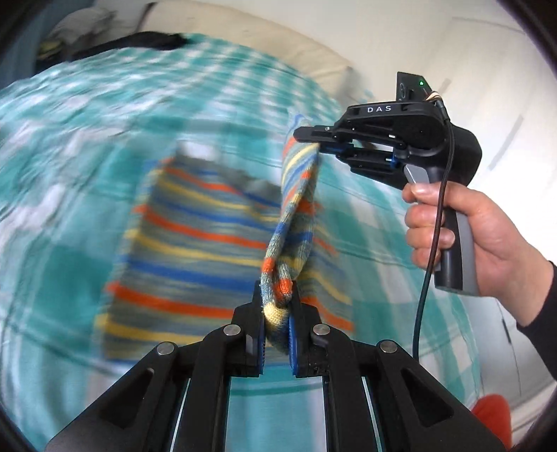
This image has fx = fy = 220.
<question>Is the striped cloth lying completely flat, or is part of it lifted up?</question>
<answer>Part of it is lifted up</answer>
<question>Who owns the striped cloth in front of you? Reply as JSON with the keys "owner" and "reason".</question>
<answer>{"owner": null, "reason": "The photo can't show who owns the cloth."}</answer>
<question>I want to know how far the small knitted striped garment seen at (193, 251) is from the camera. Measure in mm. Just the number.</question>
<answer>184</answer>
<question>Now find how far point (354, 249) is from the small knitted striped garment seen at (193, 251). Measure in mm. Just the number.</question>
<answer>229</answer>
<question>Point (104, 341) closer than 40 mm to the lens? Answer yes or no.</question>
<answer>No.</answer>
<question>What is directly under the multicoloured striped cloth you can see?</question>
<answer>A teal and white plaid bedspread</answer>
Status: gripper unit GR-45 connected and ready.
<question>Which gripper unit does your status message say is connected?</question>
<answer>GR-45</answer>
